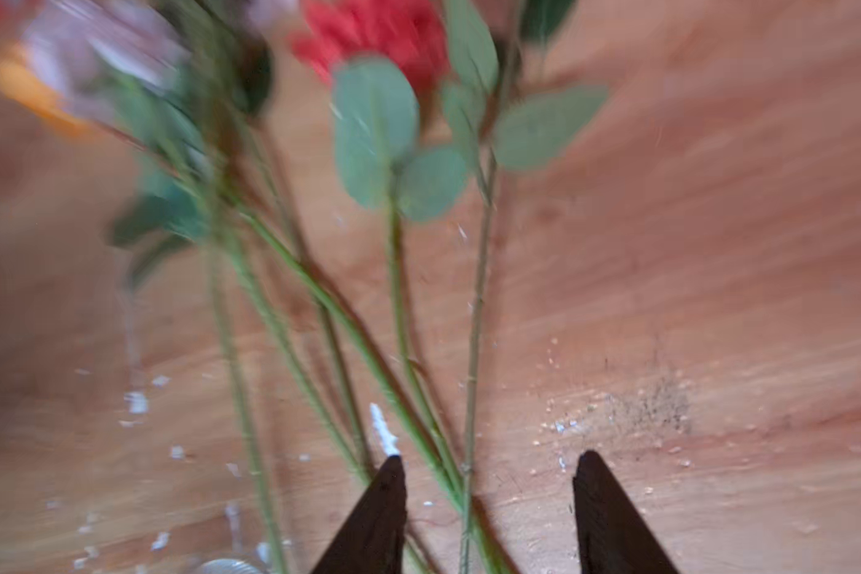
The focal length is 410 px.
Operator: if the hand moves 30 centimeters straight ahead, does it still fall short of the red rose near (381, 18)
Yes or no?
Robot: No
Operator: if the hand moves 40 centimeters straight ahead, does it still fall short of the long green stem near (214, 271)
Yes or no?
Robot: No
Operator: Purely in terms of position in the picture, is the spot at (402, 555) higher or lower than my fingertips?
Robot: Lower
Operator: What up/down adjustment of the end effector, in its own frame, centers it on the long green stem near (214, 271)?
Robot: Down 5.1 centimeters
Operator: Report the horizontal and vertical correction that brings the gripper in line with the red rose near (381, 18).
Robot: Left 5.5 centimeters, then up 8.6 centimeters
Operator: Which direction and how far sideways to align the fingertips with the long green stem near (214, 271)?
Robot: Left 17.7 centimeters
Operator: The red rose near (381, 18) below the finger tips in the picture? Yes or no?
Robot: No
